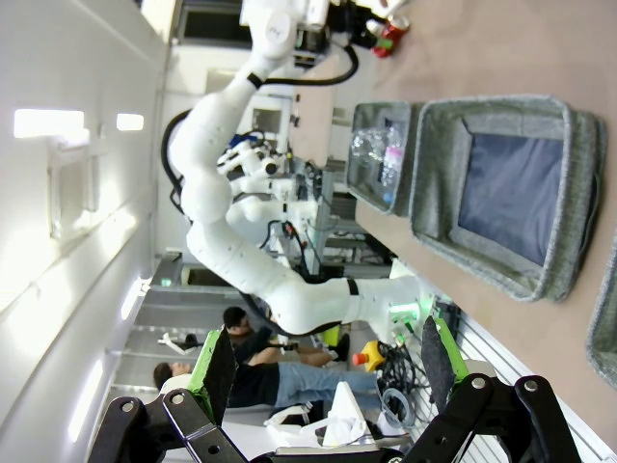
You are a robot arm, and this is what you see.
Seen from the camera, point (144, 57) lies at a depth of 12.9 feet.
Comparing point (538, 303) with point (70, 24), the nearer to the camera is point (538, 303).
The depth of point (330, 277) is 6.9 feet.
The distance between the camera and point (85, 313) comes out to 8.9 feet.
Between point (12, 204) and point (193, 96), the one that lies farther from the camera is point (193, 96).
